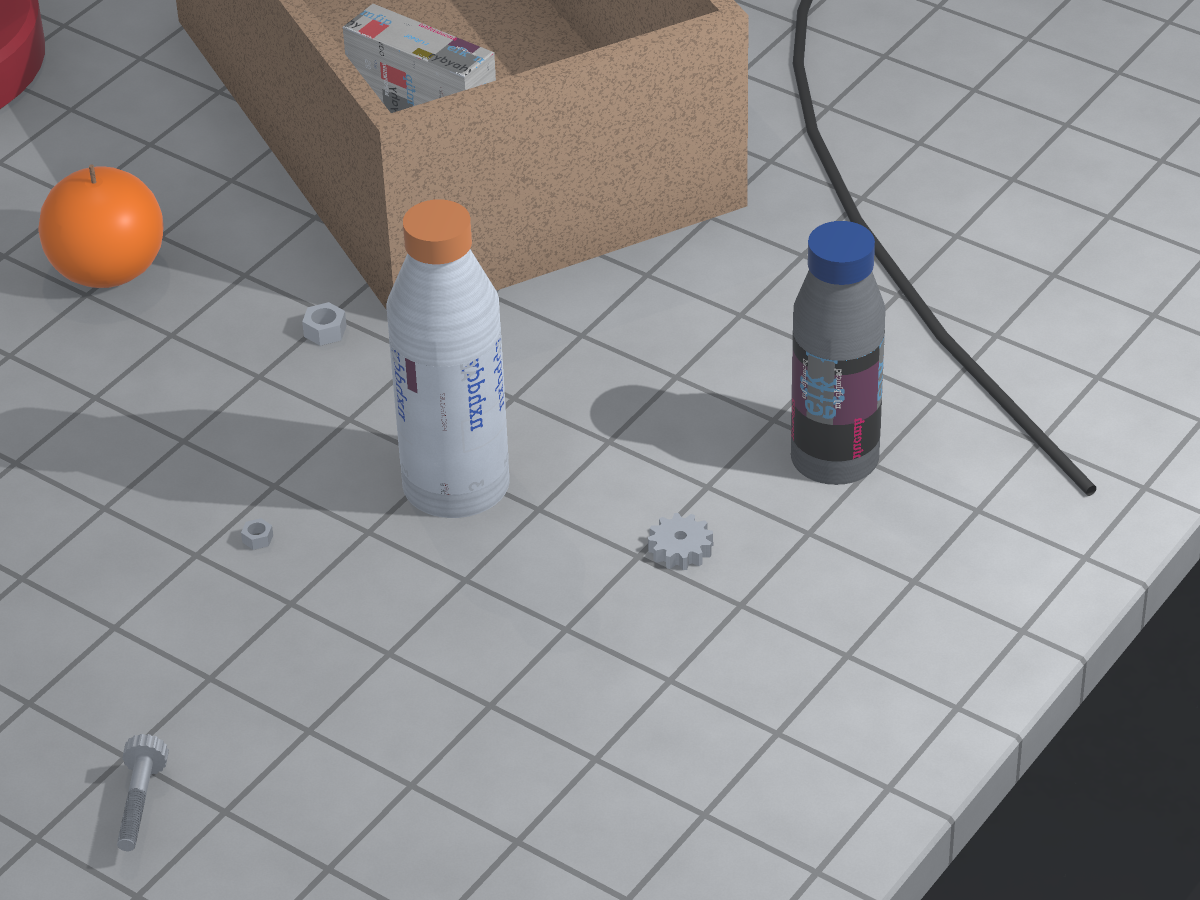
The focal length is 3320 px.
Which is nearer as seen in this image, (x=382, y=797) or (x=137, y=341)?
(x=382, y=797)

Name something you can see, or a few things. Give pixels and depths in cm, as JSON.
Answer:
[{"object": "bottle", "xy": [837, 358], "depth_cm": 151.4}, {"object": "gear", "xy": [680, 541], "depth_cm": 152.9}]

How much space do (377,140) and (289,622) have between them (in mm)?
244

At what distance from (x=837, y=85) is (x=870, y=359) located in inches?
12.69

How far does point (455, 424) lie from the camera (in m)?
1.517

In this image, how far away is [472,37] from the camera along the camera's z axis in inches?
72.41

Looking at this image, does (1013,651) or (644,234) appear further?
(644,234)

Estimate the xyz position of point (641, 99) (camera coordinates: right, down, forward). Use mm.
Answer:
(21, -174, 1646)

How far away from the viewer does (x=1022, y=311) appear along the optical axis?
65.24 inches

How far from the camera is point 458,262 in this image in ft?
4.834

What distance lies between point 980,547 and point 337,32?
52.8 cm

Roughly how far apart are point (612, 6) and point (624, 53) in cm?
16.0

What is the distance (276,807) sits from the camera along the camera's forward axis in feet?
4.675

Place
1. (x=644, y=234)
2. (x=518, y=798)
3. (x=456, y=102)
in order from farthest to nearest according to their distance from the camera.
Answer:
(x=644, y=234)
(x=456, y=102)
(x=518, y=798)

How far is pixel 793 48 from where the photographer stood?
182.9 cm

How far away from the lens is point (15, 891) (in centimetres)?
139.4

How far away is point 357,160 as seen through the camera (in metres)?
1.631

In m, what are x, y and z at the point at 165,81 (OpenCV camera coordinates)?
(-0.239, -0.202, 1.821)
